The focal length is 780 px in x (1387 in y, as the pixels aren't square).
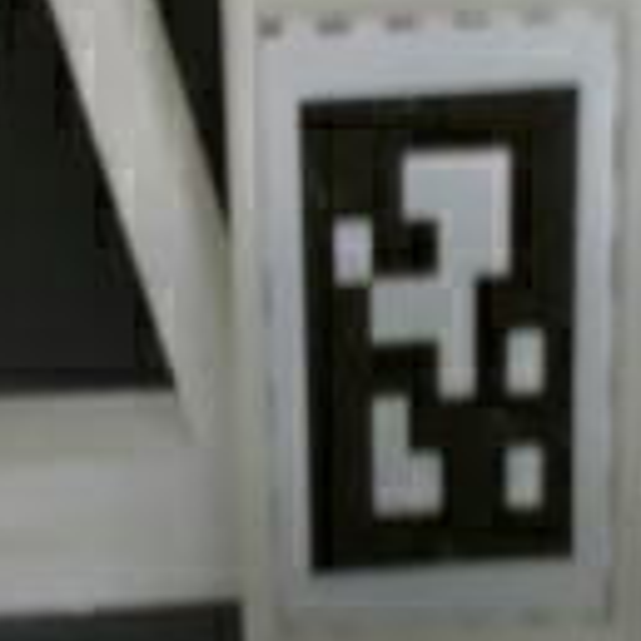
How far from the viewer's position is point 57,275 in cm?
24.5

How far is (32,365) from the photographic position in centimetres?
24.9

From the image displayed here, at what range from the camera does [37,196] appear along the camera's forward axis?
0.24m

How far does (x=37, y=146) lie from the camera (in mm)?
242

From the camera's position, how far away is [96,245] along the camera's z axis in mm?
243

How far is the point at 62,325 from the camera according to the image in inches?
9.69

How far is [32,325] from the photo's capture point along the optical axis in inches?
9.73

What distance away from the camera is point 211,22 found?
233 mm
